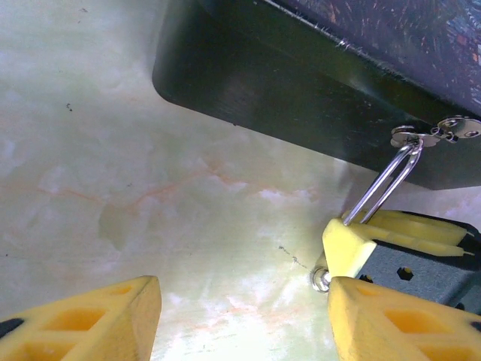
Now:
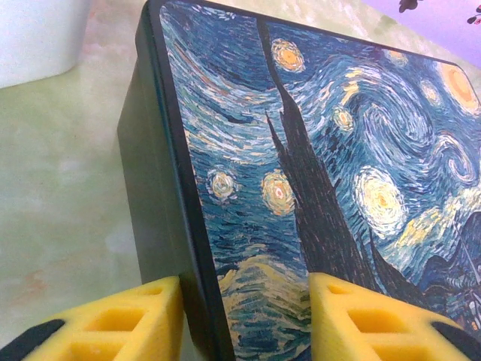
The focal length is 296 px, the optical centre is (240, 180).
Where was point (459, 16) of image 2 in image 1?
out of view
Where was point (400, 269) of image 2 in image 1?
out of view
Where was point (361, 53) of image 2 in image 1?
out of view
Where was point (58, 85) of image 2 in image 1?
out of view
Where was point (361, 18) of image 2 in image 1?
out of view
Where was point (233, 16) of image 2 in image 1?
out of view
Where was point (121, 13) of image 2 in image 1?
out of view
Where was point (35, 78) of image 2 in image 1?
out of view
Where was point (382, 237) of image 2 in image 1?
out of view
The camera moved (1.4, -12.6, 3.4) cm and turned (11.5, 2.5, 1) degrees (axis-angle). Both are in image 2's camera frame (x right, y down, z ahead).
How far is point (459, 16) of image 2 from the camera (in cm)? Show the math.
Same point in image 1: out of view, so can't triangulate
Depth by eye ~ 43.9 cm
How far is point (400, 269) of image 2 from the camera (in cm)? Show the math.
Same point in image 1: out of view, so can't triangulate
Depth by eye ~ 11.8 cm
